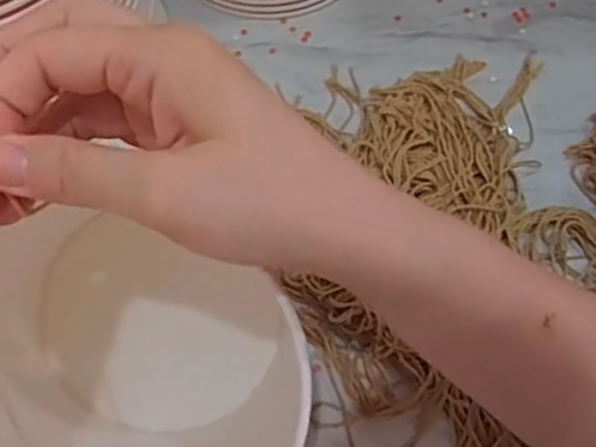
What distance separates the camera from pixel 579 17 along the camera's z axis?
20.42 inches

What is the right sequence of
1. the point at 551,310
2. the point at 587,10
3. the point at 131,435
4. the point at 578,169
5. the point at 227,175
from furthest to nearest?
1. the point at 587,10
2. the point at 578,169
3. the point at 131,435
4. the point at 551,310
5. the point at 227,175

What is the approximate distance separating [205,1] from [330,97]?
11.8 centimetres

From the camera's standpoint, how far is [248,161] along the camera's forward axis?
0.755 feet

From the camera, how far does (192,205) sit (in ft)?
0.744

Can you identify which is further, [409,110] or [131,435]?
[409,110]

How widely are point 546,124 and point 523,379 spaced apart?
0.798 feet

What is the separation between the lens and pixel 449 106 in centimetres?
49.2

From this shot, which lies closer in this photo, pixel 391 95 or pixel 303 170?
pixel 303 170

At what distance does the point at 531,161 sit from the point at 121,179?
0.324 metres

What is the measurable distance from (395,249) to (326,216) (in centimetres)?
2.8

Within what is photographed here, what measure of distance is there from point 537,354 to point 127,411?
241 millimetres

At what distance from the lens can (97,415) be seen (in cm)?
43.1

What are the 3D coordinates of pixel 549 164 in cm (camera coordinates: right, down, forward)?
(16.7, -3.9, 47.7)

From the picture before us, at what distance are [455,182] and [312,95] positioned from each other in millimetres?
119

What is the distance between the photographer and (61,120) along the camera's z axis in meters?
0.274

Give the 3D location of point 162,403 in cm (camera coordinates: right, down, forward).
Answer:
(-7.4, 10.0, 43.1)

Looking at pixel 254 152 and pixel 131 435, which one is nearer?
pixel 254 152

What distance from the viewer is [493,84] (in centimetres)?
50.8

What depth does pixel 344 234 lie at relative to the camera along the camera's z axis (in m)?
0.238

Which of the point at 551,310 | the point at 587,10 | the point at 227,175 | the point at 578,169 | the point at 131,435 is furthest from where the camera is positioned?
the point at 587,10

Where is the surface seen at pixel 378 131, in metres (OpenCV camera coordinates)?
(0.053, -0.061, 0.485)

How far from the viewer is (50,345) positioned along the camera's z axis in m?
0.428
